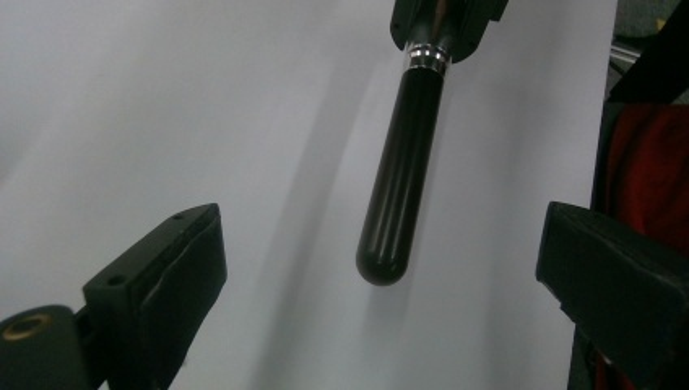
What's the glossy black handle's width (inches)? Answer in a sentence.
The breadth of the glossy black handle is about 0.6 inches.

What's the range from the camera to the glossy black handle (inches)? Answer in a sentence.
The depth at the glossy black handle is 4.2 inches.

